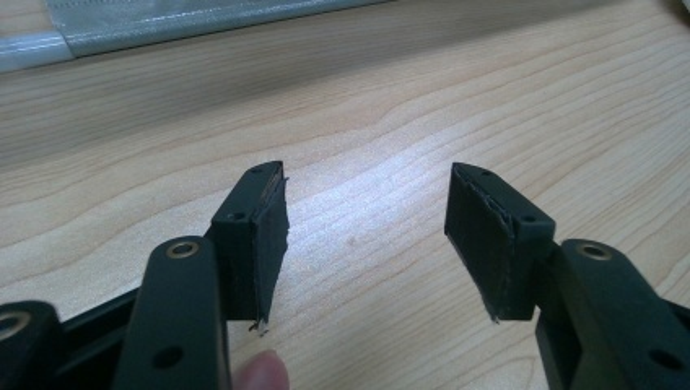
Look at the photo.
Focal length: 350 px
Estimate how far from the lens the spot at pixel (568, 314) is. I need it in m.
0.066 meters, roughly.
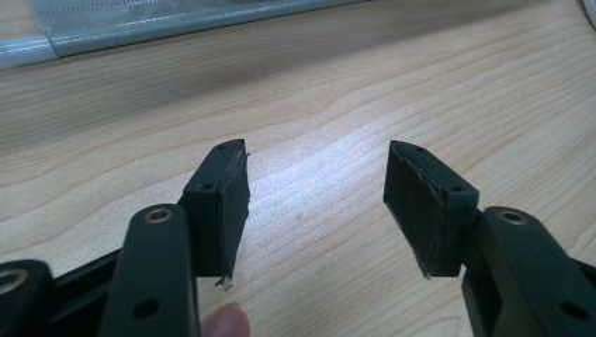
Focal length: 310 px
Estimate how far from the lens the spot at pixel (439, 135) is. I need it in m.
0.188 meters, roughly.
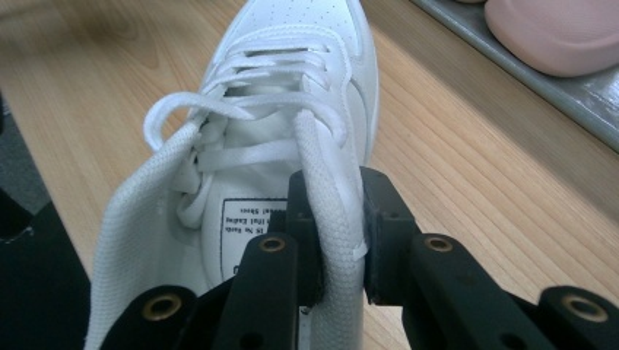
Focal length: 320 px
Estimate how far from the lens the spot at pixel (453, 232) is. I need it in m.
0.185 meters, roughly.
